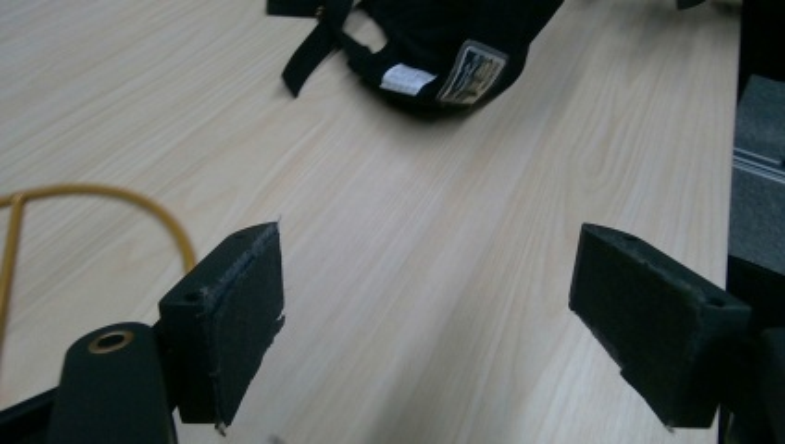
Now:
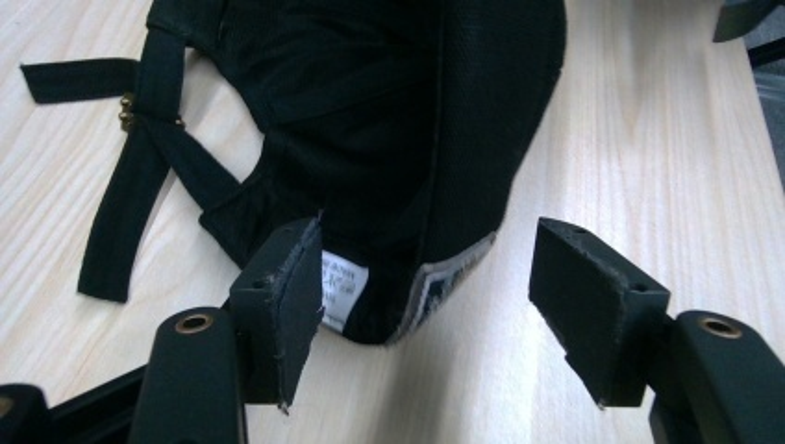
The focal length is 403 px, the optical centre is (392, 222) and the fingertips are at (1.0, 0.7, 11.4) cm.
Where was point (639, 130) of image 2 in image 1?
[636, 82]
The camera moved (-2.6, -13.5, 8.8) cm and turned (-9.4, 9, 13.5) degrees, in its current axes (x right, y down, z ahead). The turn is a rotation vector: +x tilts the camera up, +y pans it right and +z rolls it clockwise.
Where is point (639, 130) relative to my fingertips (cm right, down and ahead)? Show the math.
Match in image 1: (636, 82)
Lens distortion: small
Corrected for the turn = (636, 82) rotated by (9.4, -9, -13.5) degrees = (527, -31)
Shift in y = -31 - 130 = -161 px
Pixels from centre = -31 - 222 = -253 px
Depth = (focal length * move down - pixels from centre * move ahead) / shift = (403 * (-13.5) - (-253) * 8.8) / (-161) = (-5440.5 - (-2226.4)) / (-161) = -3214.1 / (-161) = 20.0 cm
Right of the camera = (x - centre x) * depth / focal length = (639 - 392) * 20.0 / 403 = 12.3 cm
Down from the camera = (y - centre y) * depth / focal length = (130 - 222) * 20.0 / 403 = -4.6 cm
From the fingertips = (right, down, depth) - fingertips = (12.3, -4.6, 20.0) - (1.0, 0.7, 11.4) = (11.3, -5.3, 8.6) cm
Would the fingertips close on that exact spot? no
